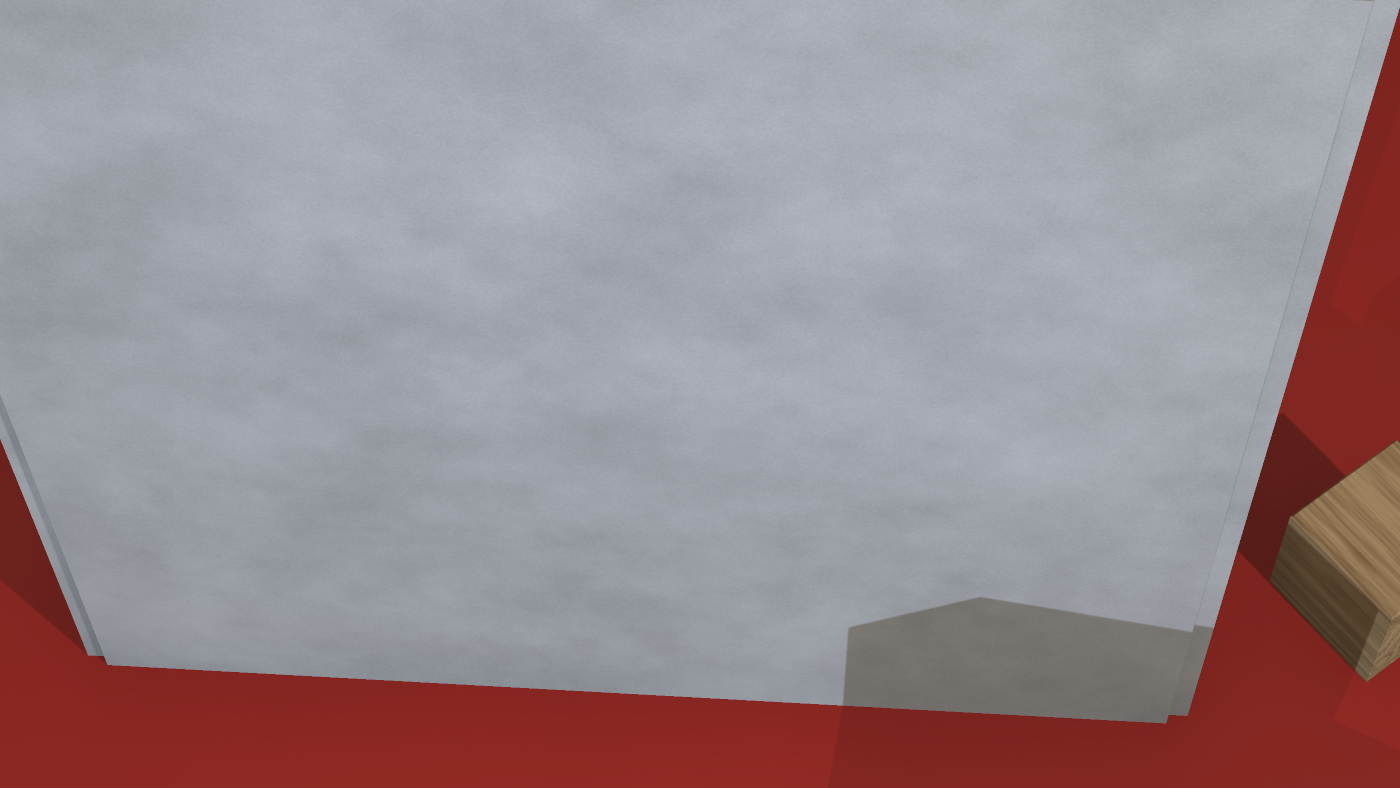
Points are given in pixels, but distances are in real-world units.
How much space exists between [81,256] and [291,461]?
5.01 inches

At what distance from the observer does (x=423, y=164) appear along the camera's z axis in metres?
0.869

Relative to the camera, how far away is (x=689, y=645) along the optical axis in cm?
112.1

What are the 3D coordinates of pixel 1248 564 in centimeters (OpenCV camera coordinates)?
(20.5, 6.4, 118.4)

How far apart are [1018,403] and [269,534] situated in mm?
269

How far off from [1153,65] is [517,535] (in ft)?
1.089

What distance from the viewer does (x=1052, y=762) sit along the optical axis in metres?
1.144

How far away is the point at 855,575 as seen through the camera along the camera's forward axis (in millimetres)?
1066

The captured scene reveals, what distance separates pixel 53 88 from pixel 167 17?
0.050m

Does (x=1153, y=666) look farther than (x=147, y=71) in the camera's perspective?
Yes

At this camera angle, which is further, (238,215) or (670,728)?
(670,728)

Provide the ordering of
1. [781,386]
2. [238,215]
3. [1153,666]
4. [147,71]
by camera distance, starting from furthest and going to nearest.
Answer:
1. [1153,666]
2. [781,386]
3. [238,215]
4. [147,71]

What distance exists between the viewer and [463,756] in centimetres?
114.7

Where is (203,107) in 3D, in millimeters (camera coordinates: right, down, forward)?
(-134, -77, 852)

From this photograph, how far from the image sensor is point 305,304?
3.074 ft

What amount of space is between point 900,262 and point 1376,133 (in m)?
0.448

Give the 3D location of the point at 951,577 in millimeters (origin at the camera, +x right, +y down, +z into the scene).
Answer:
(85, 62, 1062)

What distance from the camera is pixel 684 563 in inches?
41.98

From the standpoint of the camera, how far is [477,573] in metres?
1.083

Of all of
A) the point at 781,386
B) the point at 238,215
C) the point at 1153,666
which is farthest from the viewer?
the point at 1153,666

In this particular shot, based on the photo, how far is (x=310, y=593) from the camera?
110.4 cm

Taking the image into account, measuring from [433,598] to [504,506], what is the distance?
7.7cm

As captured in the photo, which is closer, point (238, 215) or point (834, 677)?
point (238, 215)
